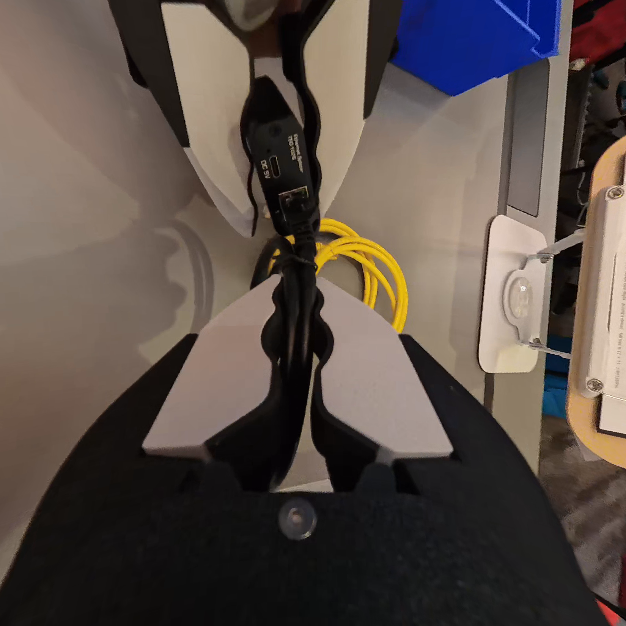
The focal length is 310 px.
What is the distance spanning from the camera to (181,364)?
0.08m

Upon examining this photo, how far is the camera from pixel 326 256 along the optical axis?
0.876 feet

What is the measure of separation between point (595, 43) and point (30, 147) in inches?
108.17

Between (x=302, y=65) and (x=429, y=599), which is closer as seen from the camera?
(x=429, y=599)

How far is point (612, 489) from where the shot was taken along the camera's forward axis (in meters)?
2.79

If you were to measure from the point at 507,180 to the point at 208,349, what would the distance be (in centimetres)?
52.6

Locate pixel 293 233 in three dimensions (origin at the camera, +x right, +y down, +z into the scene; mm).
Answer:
(-9, -34, 128)

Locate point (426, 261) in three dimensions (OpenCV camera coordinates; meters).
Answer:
(0.135, -0.062, 0.373)

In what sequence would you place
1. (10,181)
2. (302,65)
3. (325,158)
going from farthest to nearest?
(10,181), (325,158), (302,65)

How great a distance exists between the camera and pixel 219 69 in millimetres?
104

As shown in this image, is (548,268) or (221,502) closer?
(221,502)

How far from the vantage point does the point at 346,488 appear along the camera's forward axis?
0.920 ft

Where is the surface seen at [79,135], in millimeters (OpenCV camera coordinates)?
(-151, -115, 189)

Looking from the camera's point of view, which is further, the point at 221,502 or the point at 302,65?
the point at 302,65

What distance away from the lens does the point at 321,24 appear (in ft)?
0.35

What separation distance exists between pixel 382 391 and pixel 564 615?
0.04 m

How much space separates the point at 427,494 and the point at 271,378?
0.136 feet

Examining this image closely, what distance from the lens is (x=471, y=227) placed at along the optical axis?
41.8 centimetres

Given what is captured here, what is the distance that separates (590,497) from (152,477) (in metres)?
3.62

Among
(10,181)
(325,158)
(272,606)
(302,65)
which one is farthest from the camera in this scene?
(10,181)

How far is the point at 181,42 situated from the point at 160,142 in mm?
141

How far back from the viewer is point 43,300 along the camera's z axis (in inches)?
7.25

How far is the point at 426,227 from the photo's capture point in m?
0.37
